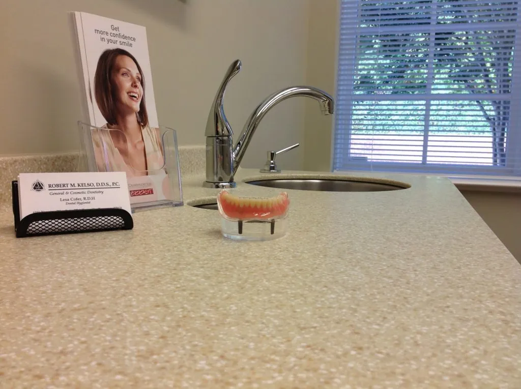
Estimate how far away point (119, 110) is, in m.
0.645
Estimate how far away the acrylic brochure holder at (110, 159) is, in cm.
65.5
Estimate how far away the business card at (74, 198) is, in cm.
49.1
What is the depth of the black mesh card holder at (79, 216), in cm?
46.9
